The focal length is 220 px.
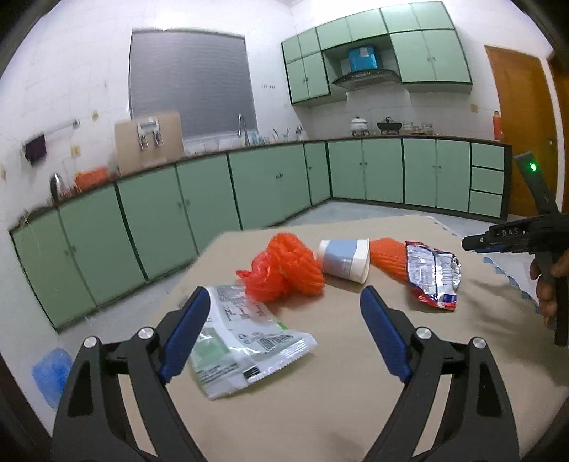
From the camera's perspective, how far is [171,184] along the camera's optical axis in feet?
4.27

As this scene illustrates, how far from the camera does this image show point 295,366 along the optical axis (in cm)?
18.6

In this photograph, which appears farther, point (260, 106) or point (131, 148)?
point (260, 106)

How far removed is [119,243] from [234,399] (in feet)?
4.50

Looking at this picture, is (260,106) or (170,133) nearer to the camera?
(170,133)

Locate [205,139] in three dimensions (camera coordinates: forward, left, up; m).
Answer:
(1.908, 0.794, 0.920)

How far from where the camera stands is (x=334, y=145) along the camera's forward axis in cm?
236.9

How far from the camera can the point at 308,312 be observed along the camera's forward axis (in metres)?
0.26

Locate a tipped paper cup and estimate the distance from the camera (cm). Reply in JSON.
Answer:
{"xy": [343, 259], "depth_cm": 29.3}

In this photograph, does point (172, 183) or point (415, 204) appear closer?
point (172, 183)

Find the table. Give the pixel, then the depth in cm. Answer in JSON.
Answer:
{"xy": [319, 408], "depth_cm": 13.8}

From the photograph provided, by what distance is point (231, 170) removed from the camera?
1617 millimetres

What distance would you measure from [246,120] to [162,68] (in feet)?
3.73

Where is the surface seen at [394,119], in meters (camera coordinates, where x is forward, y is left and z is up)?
(2.171, -1.325, 1.390)

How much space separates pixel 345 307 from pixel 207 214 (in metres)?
1.46

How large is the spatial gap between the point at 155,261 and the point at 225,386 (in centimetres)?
141.2

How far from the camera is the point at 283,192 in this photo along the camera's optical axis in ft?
6.74

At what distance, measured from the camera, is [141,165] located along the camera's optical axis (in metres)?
1.28

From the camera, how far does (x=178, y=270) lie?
56.81 inches

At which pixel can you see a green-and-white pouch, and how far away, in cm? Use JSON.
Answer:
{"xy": [245, 344], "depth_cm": 18.6}
